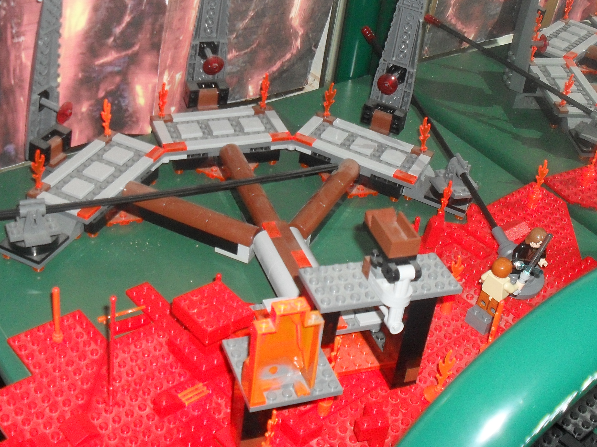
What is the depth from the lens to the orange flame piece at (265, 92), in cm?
69.9
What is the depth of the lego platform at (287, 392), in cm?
45.7
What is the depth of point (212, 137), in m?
0.67
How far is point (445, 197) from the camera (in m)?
0.63
